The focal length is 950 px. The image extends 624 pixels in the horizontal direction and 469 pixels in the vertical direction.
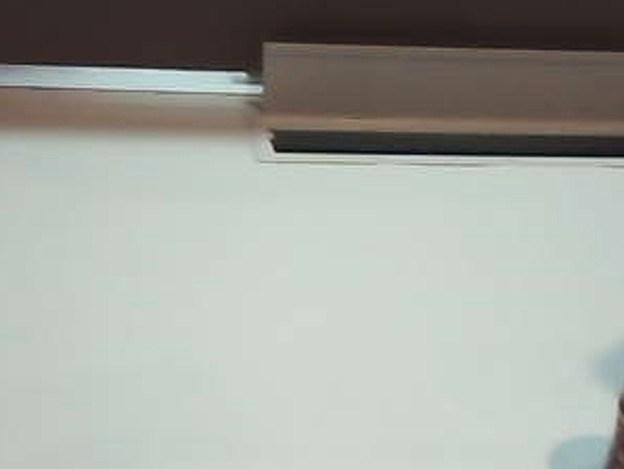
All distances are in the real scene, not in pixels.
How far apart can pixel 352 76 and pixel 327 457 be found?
0.448m

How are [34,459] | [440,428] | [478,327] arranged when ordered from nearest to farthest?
[34,459] → [440,428] → [478,327]

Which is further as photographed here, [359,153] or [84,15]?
[84,15]

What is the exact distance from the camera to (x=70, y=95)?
0.780m

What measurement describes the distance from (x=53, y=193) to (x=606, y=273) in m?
0.338

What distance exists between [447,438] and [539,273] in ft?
0.580

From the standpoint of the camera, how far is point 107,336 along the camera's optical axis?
45.1 cm

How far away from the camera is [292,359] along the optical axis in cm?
44.3

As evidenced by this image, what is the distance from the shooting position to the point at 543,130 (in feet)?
2.558

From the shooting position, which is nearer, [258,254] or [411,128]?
[258,254]

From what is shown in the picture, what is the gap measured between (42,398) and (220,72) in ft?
1.470

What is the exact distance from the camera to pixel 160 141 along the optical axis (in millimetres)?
700

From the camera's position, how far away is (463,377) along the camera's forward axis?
440 millimetres

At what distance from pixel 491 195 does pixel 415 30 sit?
0.211 m

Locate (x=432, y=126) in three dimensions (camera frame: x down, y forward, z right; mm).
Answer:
(-86, 773, 96)

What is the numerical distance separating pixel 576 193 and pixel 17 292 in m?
0.379

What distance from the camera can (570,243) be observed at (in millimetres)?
585

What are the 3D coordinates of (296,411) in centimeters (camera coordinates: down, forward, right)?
(7.6, 40.6, -0.7)

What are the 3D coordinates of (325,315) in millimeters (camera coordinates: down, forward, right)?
(41, 483, 7)

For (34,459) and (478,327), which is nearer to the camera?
(34,459)

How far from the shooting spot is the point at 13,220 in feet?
1.833

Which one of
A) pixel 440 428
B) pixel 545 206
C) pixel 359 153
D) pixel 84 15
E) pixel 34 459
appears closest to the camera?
pixel 34 459

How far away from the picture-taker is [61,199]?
0.592m
